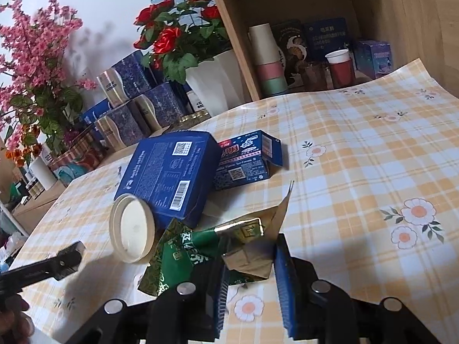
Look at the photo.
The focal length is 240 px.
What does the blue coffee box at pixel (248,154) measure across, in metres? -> 0.096 metres
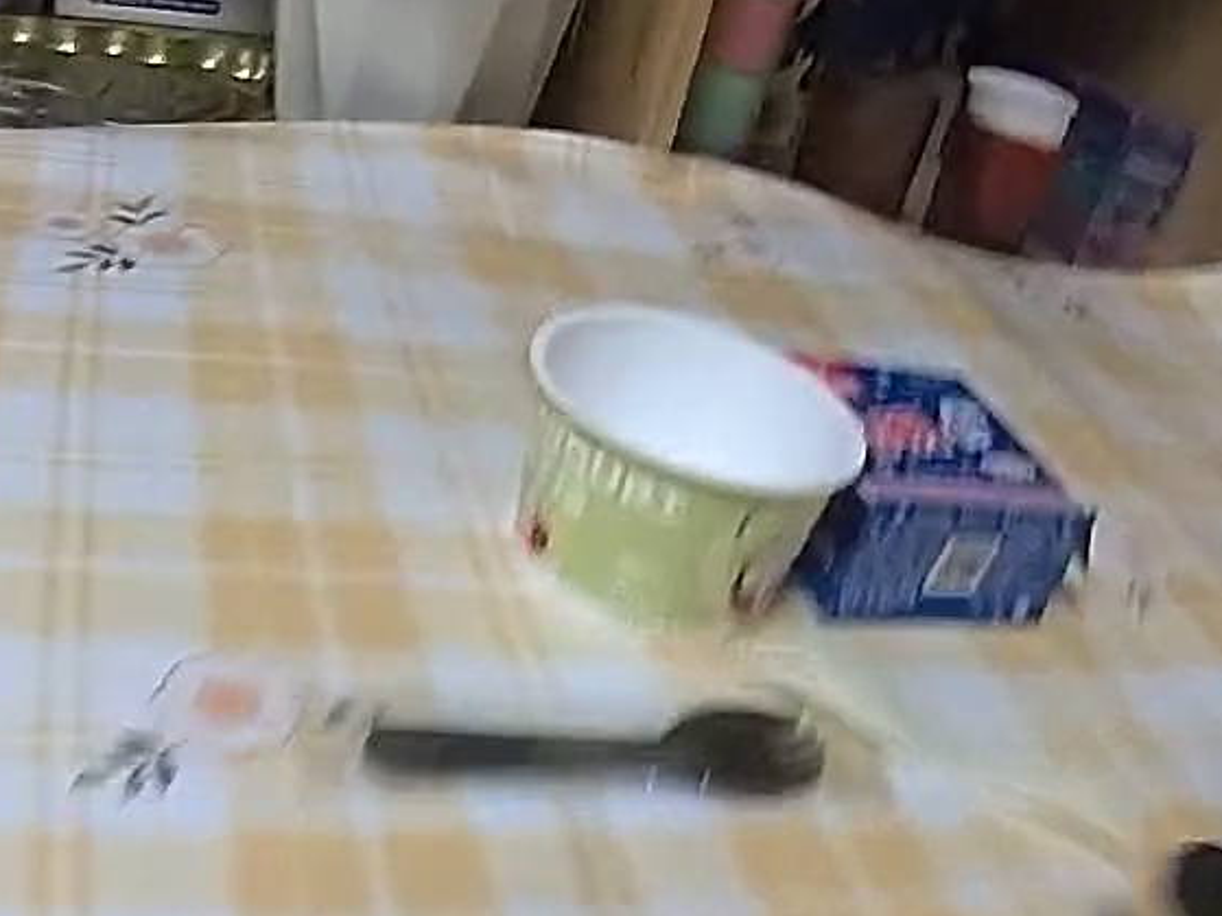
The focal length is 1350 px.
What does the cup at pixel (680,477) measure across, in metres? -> 0.077 metres
